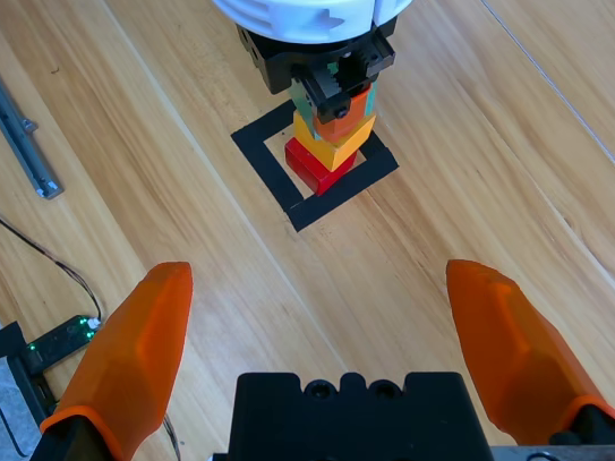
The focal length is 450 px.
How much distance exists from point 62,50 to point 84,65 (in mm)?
25

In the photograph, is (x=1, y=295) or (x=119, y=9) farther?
(x=119, y=9)

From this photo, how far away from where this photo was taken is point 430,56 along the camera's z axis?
397 mm

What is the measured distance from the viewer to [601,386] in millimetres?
340

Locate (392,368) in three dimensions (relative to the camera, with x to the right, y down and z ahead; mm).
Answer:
(66, 108, 342)

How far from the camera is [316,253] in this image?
1.183ft

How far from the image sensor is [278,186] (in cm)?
37.1

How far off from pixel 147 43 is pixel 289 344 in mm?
290

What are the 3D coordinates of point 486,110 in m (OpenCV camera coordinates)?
(0.154, -0.103, 0.386)

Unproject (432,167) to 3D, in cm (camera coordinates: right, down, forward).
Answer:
(10.4, -5.3, 37.6)

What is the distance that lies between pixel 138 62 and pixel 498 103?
316 millimetres

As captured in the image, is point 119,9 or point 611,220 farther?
point 119,9

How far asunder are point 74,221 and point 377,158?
0.846ft

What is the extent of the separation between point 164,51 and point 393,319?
0.303 meters

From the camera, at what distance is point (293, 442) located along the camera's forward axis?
0.068 m

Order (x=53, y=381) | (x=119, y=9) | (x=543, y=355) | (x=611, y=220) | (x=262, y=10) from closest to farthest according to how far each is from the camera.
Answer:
(x=543, y=355), (x=262, y=10), (x=53, y=381), (x=611, y=220), (x=119, y=9)

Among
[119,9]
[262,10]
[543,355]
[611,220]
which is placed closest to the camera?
[543,355]

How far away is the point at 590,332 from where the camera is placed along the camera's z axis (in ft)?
1.145

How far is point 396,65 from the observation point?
1.294ft

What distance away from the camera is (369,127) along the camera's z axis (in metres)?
0.311

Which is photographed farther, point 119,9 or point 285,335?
point 119,9

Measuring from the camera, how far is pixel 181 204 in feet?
1.206

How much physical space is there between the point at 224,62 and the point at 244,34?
20.6 centimetres
